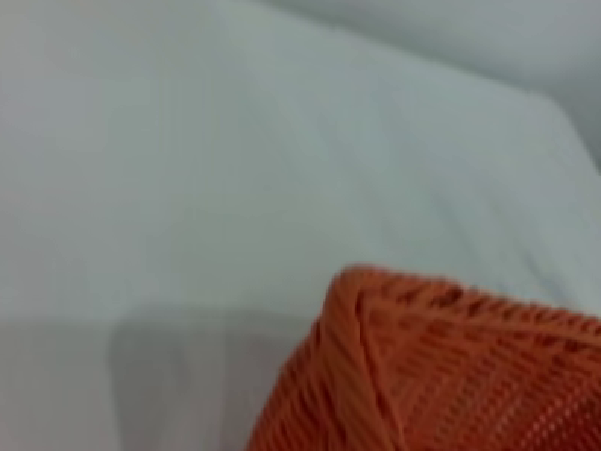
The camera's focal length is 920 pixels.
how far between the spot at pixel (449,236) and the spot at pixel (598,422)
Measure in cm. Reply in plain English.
The estimated distance from the spot at pixel (598,422) to the spot at pixel (449,236) is 15.4 centimeters.

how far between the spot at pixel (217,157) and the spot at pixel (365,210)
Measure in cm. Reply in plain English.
The estimated distance from the spot at pixel (365,210) to the spot at pixel (217,157) is 10.4 centimeters.

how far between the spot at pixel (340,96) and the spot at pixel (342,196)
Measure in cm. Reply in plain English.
The estimated distance from the spot at pixel (342,196) to the spot at pixel (340,96) is 8.5 centimeters.

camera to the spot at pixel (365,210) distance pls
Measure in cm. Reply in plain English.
The distance between the lens and the spot at pixel (365,210) is 51.2 centimeters.

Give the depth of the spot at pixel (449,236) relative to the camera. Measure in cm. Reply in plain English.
The distance from the camera to the spot at pixel (449,236) is 56.6 centimeters.

